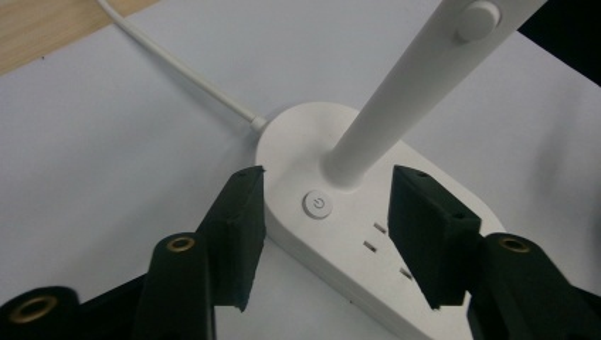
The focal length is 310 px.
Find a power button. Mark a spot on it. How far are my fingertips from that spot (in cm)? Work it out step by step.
Where the fingertips would meet: at (326, 190), depth ≈ 11.4 cm
Power button: at (316, 204), depth ≈ 16.5 cm
Forward = object depth - fingertip depth = 16.5 - 11.4 = 5.1 cm
Right of the fingertips ≈ -0.1 cm
Down from the fingertips ≈ 1.1 cm
Distance = √(forward² + right² + down²) = √(5.1² + (-0.1)² + 1.1²) = 5.2 cm
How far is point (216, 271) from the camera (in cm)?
7.3
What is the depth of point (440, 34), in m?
0.090
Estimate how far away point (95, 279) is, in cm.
15.2
